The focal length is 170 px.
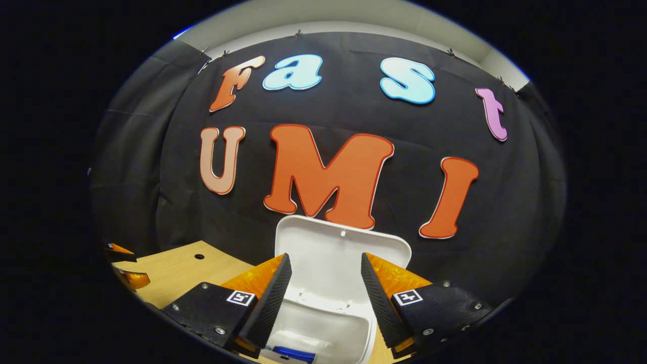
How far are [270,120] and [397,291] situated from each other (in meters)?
0.54

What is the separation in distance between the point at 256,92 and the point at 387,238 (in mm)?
628

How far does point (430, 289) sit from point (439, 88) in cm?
55.6

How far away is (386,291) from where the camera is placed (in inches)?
2.97

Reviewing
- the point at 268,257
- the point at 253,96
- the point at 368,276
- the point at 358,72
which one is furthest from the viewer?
the point at 268,257

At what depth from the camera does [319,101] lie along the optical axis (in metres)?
0.41

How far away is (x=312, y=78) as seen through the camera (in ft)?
1.31

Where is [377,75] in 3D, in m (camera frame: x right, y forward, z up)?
(0.158, 0.351, 0.376)

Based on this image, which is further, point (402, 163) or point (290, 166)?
point (290, 166)

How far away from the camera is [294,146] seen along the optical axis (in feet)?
1.45

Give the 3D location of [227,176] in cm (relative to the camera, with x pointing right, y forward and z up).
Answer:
(-36.9, 53.2, 4.4)

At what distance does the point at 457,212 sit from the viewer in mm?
353

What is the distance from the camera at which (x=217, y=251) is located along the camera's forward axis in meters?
0.66

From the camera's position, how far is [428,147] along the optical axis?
1.161 ft

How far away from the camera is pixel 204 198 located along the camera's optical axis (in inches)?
23.75

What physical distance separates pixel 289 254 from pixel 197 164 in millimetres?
702

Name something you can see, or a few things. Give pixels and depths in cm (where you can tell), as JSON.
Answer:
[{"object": "raised lid", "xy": [328, 253], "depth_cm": 19.4}, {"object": "blue pop can", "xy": [293, 353]}]

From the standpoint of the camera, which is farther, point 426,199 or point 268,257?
point 268,257
